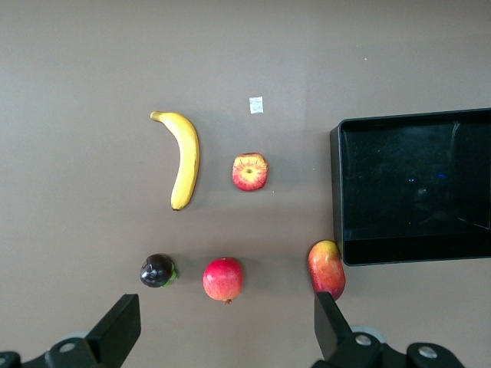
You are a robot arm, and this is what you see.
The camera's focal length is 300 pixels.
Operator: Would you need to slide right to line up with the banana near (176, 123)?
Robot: no
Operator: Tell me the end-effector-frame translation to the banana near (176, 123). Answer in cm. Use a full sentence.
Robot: Shift 12.0 centimeters to the left, 14.6 centimeters up and 39.2 centimeters forward.
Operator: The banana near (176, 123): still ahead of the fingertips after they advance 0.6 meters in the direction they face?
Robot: no
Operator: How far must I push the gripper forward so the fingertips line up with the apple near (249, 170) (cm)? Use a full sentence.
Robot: Counting only the direction the gripper points, the apple near (249, 170) is ahead of the jaw tips by 36.0 centimeters.
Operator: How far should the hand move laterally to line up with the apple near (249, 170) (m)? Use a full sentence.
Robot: The lateral offset of the apple near (249, 170) from the gripper fingertips is 0.013 meters to the right.
